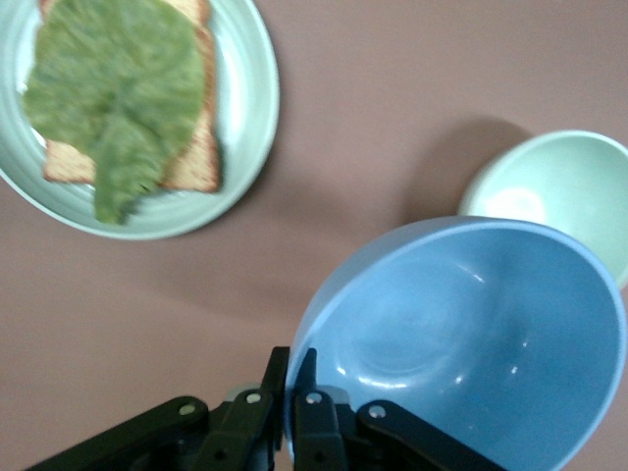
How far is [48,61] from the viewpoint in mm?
234

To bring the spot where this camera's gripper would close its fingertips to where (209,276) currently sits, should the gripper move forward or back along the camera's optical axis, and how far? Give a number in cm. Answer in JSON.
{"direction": "forward", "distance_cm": 13.9}

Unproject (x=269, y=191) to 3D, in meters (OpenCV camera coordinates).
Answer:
(-0.036, -0.037, 0.291)

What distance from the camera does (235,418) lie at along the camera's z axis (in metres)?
0.104

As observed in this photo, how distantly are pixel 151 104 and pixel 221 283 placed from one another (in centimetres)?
14.0

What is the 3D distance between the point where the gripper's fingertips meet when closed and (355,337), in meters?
0.034

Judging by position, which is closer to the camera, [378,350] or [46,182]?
[378,350]

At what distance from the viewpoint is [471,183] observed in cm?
30.3

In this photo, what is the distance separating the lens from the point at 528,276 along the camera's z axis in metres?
0.148

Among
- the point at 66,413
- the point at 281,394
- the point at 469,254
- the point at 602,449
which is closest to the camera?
the point at 281,394

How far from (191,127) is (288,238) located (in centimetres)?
10.8

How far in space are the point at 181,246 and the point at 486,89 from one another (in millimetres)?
263

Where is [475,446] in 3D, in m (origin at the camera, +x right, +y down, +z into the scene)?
(0.069, 0.090, 0.164)

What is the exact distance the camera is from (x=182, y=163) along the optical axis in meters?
0.257

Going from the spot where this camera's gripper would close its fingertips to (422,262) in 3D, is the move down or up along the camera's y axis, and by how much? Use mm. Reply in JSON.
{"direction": "up", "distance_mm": 53}

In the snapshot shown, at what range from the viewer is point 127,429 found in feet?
0.332

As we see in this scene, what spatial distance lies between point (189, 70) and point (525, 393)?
0.251 m

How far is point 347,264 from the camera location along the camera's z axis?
13.0cm

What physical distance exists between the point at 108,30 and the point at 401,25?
19.4 cm

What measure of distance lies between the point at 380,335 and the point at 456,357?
1.49 inches

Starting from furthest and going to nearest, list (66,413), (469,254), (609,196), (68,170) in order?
(66,413) → (609,196) → (68,170) → (469,254)

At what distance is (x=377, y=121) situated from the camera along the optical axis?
11.22 inches

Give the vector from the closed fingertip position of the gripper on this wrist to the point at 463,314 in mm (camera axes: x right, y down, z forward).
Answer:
(76, -29, 4)

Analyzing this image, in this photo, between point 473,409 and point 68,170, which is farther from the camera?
point 68,170

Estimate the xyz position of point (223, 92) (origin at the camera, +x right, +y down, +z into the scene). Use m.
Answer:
(-0.065, -0.102, 0.262)

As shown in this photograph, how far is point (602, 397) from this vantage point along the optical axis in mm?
133

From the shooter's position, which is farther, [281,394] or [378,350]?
[378,350]
